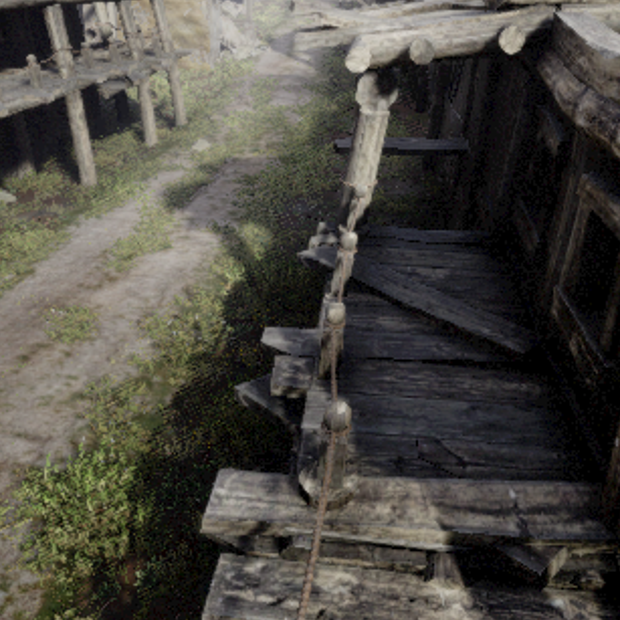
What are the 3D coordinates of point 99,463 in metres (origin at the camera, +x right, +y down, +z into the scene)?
(-2.28, 1.62, 7.44)

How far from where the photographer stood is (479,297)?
25.0ft

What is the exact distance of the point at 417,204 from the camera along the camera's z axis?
52.7 ft

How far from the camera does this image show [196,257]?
42.3 ft

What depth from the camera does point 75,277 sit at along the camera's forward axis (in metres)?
12.1

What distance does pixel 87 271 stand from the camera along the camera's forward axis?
12.3m

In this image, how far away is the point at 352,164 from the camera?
28.2ft

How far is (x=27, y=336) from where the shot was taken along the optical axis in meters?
10.4

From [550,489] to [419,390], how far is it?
60.8 inches

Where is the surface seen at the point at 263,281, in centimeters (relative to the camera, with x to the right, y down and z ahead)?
(-80, -56, 1144)

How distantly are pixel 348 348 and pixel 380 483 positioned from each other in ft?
6.04

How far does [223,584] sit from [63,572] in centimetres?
277

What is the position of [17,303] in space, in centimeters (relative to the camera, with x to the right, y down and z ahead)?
(-494, -17, 1116)

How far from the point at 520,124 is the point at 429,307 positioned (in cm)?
285

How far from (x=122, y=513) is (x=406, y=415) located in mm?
3443

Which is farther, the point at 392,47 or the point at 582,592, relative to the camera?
the point at 392,47

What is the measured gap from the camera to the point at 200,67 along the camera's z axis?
30961 mm

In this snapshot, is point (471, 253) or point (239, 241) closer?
point (471, 253)

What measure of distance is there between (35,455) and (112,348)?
7.73 feet

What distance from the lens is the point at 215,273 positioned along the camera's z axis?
12.4m

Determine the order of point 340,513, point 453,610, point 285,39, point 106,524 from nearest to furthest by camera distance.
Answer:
1. point 453,610
2. point 340,513
3. point 106,524
4. point 285,39

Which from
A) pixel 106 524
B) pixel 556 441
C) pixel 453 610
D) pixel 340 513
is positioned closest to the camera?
pixel 453 610

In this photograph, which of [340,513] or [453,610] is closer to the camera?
[453,610]
